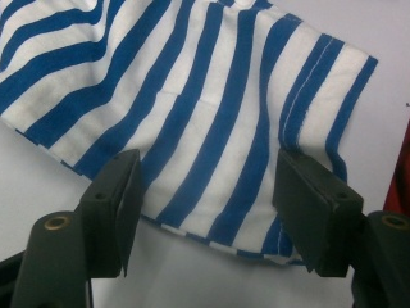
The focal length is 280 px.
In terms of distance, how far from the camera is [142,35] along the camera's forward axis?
0.383 feet

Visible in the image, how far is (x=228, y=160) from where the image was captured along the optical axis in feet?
0.322

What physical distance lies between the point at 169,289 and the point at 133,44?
0.315 ft

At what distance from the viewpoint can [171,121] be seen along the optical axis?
0.103m

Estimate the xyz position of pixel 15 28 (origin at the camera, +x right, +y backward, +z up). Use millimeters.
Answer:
(-70, -96, 46)

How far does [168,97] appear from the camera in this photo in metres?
0.107

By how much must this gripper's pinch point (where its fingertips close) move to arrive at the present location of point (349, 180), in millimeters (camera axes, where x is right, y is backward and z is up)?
(58, -3, -3)

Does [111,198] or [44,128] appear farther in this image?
[44,128]

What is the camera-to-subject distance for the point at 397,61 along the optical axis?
0.469 ft

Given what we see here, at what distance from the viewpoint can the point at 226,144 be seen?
10.0cm

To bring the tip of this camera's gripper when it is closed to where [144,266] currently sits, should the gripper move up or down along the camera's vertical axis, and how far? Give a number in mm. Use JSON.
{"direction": "down", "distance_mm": 33}

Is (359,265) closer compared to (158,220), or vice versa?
(359,265)

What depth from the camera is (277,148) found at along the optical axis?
99mm

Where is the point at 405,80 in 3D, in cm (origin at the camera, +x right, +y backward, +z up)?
(9.5, -13.9, 3.5)

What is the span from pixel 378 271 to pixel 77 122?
0.308 feet

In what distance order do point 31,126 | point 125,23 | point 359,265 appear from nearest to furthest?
1. point 359,265
2. point 31,126
3. point 125,23

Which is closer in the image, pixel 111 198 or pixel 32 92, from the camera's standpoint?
pixel 111 198

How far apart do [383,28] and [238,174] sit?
121 millimetres

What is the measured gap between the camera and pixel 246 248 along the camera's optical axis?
0.099 metres

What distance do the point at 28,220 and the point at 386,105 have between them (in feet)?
0.521

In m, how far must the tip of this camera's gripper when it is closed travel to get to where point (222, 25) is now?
0.061

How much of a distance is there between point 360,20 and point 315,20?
0.078 ft

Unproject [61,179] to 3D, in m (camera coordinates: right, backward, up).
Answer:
(-0.054, -0.101, -0.009)

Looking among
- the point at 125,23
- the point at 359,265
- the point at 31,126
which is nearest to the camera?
the point at 359,265

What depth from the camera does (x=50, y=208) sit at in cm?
10.1

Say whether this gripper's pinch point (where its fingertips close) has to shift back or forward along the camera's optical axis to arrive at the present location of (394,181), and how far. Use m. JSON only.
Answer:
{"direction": "forward", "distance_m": 0.068}

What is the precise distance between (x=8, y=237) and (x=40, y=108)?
0.050m
